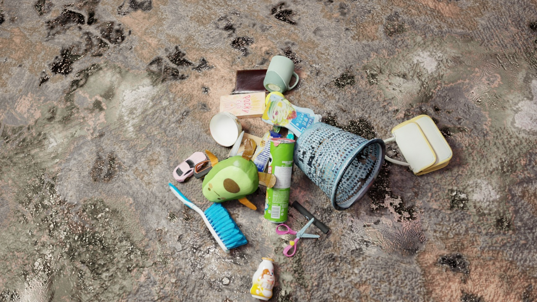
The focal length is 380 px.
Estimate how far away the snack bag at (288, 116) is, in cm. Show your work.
Opposite edges: (268, 93), (320, 121)
Real size parallel to the image plane ≈ 18.5 cm
Apparent size = √((320 - 268)² + (121 - 93)²) = 59 px
Distance = focal length · real size / apparent size = 380 · 18.5 / 59 = 119.2 cm
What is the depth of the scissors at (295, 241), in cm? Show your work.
Opposite edges: (275, 230), (314, 219)
Real size parallel to the image plane ≈ 11.6 cm
Apparent size = √((314 - 275)² + (230 - 219)²) = 41 px
Distance = focal length · real size / apparent size = 380 · 11.6 / 41 = 107.5 cm
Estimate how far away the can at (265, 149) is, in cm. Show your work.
Opposite edges: (277, 132), (258, 171)
Real size parallel to the image plane ≈ 13.2 cm
Apparent size = √((277 - 258)² + (171 - 132)²) = 43 px
Distance = focal length · real size / apparent size = 380 · 13.2 / 43 = 116.7 cm
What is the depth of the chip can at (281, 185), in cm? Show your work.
Opposite edges: (283, 137), (274, 223)
Real size parallel to the image plane ≈ 24.3 cm
Apparent size = √((283 - 274)² + (223 - 137)²) = 86 px
Distance = focal length · real size / apparent size = 380 · 24.3 / 86 = 107.4 cm
